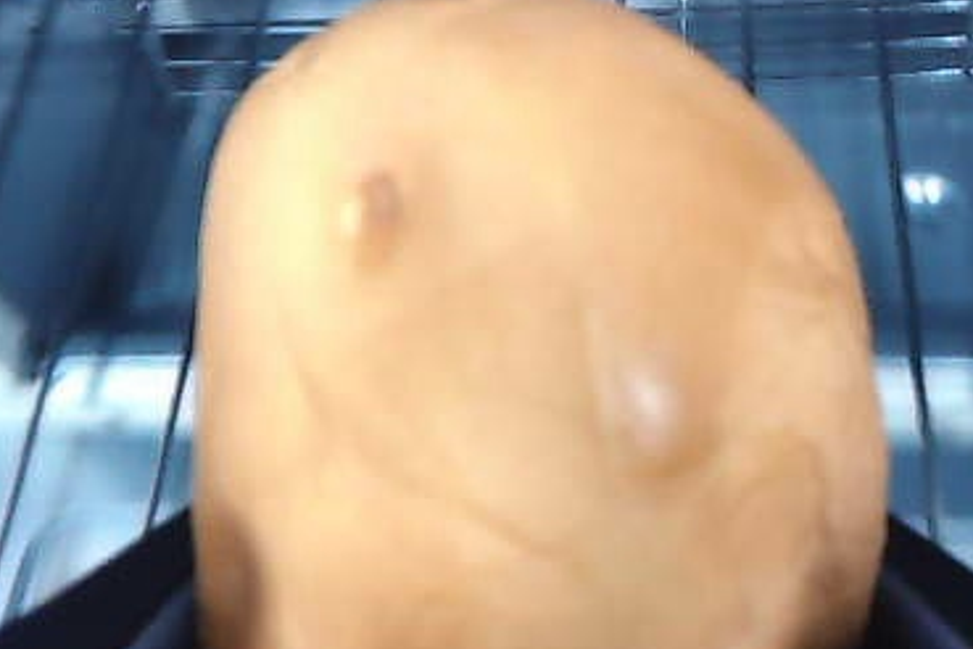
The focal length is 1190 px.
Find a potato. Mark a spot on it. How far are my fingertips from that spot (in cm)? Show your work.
Where the fingertips would meet: pixel (560, 548), depth ≈ 12.3 cm
Potato: pixel (533, 426), depth ≈ 7.8 cm
Ahead = object depth - fingertip depth = 7.8 - 12.3 = -4.5 cm
Right of the fingertips ≈ -0.2 cm
Down from the fingertips ≈ -1.9 cm
Straight-line distance = sqrt(ahead^2 + right^2 + down^2) = sqrt((-4.5)^2 + (-0.2)^2 + (-1.9)^2) = 4.9 cm
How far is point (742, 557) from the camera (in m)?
0.083
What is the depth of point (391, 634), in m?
0.079
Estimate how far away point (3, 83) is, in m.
0.223
